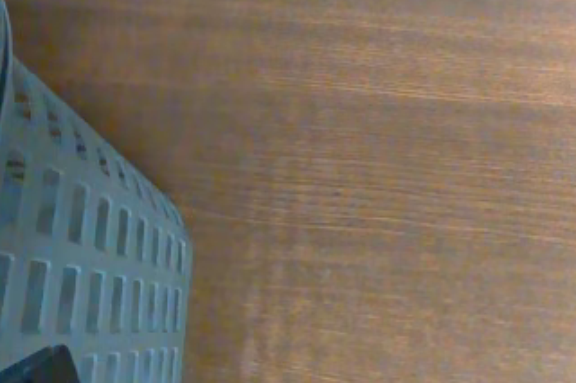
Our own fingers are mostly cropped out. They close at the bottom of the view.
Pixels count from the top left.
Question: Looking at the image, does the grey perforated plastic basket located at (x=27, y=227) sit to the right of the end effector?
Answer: no

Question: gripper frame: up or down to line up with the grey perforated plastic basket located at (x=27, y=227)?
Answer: down

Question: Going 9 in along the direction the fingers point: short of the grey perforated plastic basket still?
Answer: no

